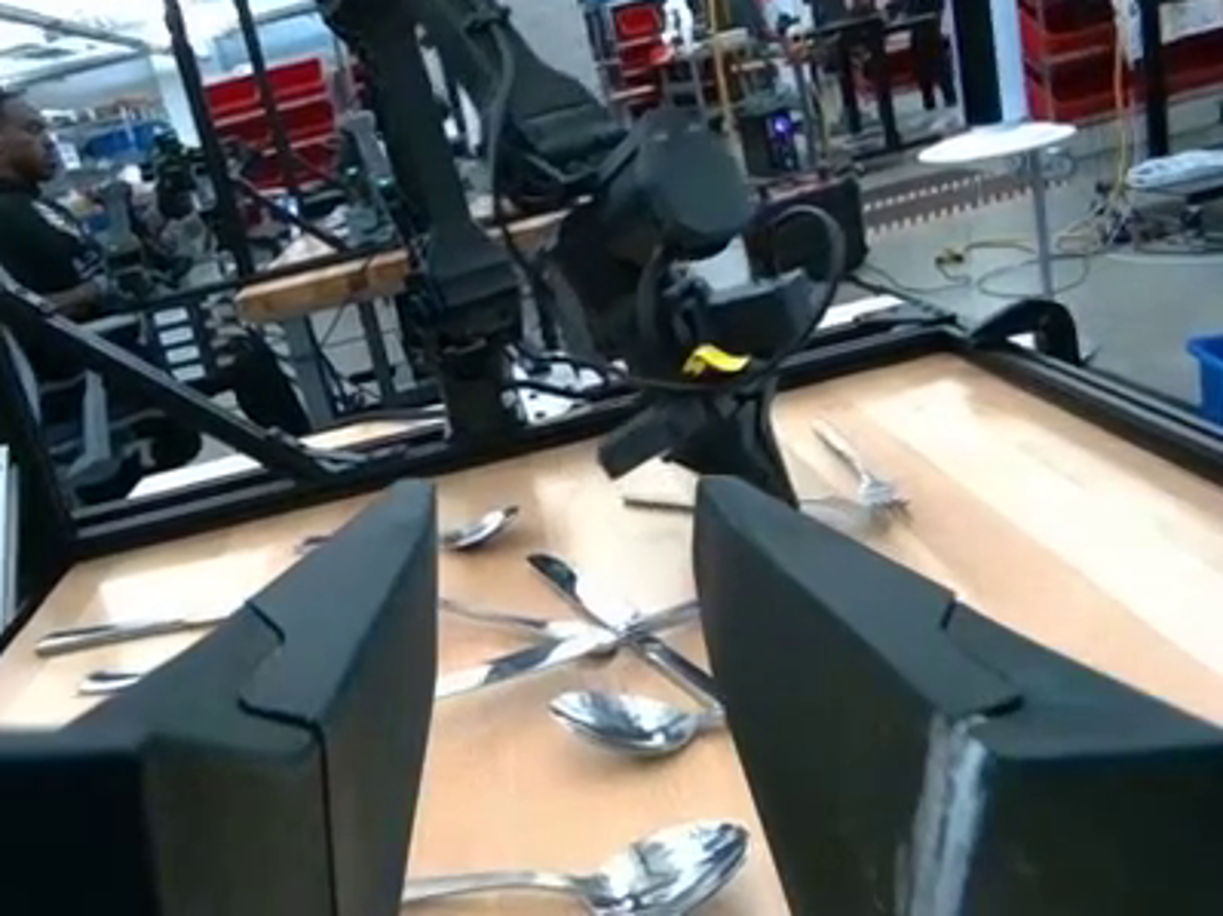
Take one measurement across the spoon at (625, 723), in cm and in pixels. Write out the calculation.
Real size ~ 6.2 cm
Opposite edges: (548, 711), (696, 735)
Size in pixels = sqrt((696 - 548)**2 + (735 - 711)**2) = 150 px
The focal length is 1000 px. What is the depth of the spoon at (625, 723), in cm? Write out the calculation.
Distance = focal length * real size / size in pixels = 1000 * 6.2 / 150 = 41.3 cm
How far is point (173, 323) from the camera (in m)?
2.557
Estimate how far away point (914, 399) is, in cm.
69.1
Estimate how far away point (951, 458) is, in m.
0.590
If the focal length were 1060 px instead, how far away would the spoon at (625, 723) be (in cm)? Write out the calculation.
Distance = focal length * real size / size in pixels = 1060 * 6.2 / 150 = 43.8 cm
